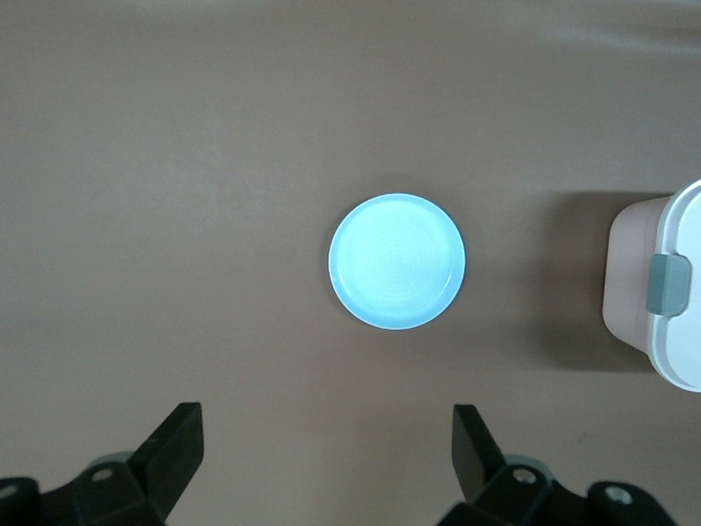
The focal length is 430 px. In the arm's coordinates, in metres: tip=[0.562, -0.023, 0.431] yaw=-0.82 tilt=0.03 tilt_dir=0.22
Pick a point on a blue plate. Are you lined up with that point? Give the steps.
Blue plate: at (395, 262)
Spot straight below the gripper: (343, 292)
Error right in the picture ≈ 0.074 m
Error up in the picture ≈ 0.040 m
Picture right, in the arm's axes = (cos(yaw), sin(yaw)) = (cos(-0.82), sin(-0.82)) = (0.682, -0.731)
Picture up, in the arm's axes = (-sin(yaw), cos(yaw)) = (0.731, 0.682)
Move = error right · picture right + error up · picture up = 0.074 · (0.682, -0.731) + 0.040 · (0.731, 0.682) = (0.080, -0.027) m
New position = tip + move = (0.562, -0.023) + (0.080, -0.027) = (0.642, -0.050) m
Distance to move = √(0.080² + (-0.027)²) = 0.084 m
Lined up (within 0.02 m)? 0.084 ≥ 0.02, so no
